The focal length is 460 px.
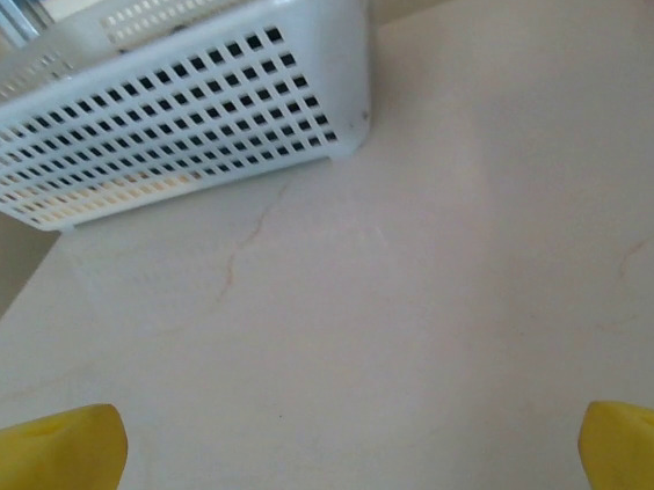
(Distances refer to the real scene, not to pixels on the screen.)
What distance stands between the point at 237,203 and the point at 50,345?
0.448 feet

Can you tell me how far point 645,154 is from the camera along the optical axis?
0.635 ft

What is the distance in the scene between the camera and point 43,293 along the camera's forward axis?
0.31m

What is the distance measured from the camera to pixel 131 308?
0.26 metres

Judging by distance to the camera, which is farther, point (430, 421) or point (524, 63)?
point (524, 63)

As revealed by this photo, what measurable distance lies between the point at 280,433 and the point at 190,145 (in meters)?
0.18

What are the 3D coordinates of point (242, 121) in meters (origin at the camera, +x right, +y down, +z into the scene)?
(-0.049, -0.072, 0.269)

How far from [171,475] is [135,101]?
7.45 inches

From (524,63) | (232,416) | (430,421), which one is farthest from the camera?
(524,63)

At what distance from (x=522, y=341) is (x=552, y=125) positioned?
130mm

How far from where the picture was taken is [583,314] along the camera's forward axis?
0.15 meters

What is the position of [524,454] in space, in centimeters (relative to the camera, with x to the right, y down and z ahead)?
(5.9, 6.2, 13.1)

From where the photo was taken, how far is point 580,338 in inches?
5.86

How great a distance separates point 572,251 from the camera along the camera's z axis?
6.84 inches

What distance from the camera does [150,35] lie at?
45.3cm

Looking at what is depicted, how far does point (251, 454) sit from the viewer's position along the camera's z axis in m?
0.17

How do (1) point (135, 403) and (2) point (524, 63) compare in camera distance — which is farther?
(2) point (524, 63)

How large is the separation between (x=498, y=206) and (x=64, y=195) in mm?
285

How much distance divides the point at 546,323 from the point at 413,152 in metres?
0.14

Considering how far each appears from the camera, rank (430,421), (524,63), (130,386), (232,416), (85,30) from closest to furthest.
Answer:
(430,421)
(232,416)
(130,386)
(524,63)
(85,30)

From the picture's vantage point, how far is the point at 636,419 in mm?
77

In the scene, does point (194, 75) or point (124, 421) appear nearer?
point (124, 421)

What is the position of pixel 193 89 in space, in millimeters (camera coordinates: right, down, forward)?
(-71, -83, 247)
